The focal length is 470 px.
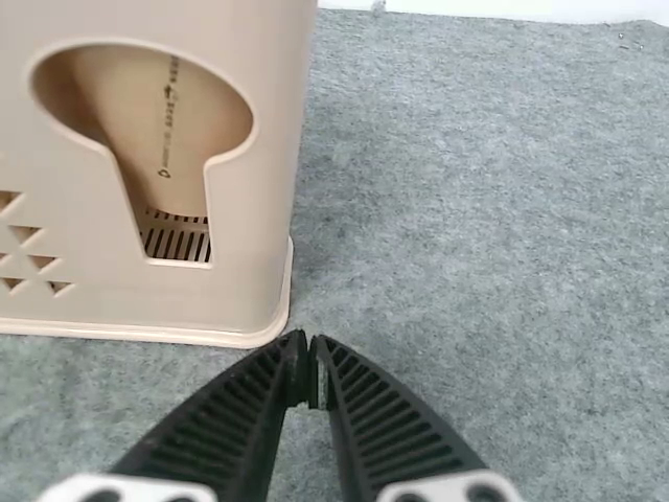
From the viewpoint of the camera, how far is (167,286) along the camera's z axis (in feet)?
0.50

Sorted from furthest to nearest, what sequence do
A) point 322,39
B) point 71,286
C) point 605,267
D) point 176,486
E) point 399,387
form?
point 322,39, point 605,267, point 71,286, point 399,387, point 176,486

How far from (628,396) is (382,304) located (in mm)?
104

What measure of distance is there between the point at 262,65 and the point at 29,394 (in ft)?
0.45

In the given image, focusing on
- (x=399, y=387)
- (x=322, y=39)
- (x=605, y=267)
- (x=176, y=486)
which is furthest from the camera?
(x=322, y=39)

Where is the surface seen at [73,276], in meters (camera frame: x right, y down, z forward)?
(-0.080, 0.009, 0.149)

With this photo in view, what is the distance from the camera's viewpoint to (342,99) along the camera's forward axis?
0.27 m

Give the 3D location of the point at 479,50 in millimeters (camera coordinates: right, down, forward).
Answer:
(99, -130, 316)

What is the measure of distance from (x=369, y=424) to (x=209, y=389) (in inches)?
1.37

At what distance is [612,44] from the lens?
340 millimetres

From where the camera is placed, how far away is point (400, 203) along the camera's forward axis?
233 mm

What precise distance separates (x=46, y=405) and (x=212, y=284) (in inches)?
2.77

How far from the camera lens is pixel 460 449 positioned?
0.09 meters

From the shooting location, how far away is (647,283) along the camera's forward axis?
0.22 metres

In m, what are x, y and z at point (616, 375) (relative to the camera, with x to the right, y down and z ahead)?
(0.117, 0.052, 0.194)

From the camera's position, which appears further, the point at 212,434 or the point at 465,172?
the point at 465,172

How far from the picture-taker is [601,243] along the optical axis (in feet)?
0.77

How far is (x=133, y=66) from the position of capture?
0.10 metres

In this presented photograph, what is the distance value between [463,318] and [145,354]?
0.13 m

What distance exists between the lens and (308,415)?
0.17 metres

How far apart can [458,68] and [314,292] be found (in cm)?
18.8

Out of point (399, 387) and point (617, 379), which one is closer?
point (399, 387)

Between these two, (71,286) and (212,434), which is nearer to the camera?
(212,434)
